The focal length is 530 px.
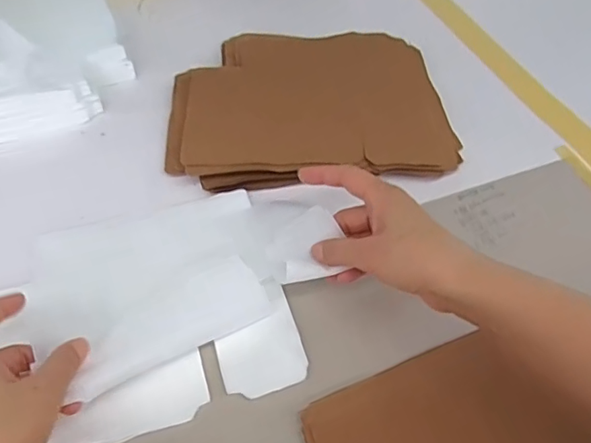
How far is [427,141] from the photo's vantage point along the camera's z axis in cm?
51.4

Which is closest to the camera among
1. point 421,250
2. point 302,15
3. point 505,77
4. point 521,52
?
point 421,250

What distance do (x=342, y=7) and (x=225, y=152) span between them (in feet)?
1.139

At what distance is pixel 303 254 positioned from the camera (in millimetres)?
403

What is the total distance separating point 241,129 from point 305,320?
0.203 metres

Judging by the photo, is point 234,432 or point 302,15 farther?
point 302,15

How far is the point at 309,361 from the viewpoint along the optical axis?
37.7 cm

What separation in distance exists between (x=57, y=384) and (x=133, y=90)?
34.7 centimetres

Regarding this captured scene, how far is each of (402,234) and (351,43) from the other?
1.151ft

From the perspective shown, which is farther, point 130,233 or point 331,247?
point 130,233

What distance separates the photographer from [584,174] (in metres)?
0.513

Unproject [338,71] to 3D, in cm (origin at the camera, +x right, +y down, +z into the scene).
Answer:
(4.7, -16.5, 57.8)

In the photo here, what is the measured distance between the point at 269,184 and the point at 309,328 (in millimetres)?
144

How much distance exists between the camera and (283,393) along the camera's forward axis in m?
0.366

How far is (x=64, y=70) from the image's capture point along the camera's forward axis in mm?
529

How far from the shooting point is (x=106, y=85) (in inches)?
21.71

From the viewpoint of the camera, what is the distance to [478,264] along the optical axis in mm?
311

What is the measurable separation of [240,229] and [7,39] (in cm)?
31.8

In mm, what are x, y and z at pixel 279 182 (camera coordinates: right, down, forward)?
(-15, -35, 478)

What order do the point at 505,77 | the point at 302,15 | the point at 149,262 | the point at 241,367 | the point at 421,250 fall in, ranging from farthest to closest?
the point at 302,15 → the point at 505,77 → the point at 149,262 → the point at 241,367 → the point at 421,250

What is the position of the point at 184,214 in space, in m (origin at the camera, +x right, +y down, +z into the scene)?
(-0.099, -0.006, 0.467)

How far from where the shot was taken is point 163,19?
0.659 m
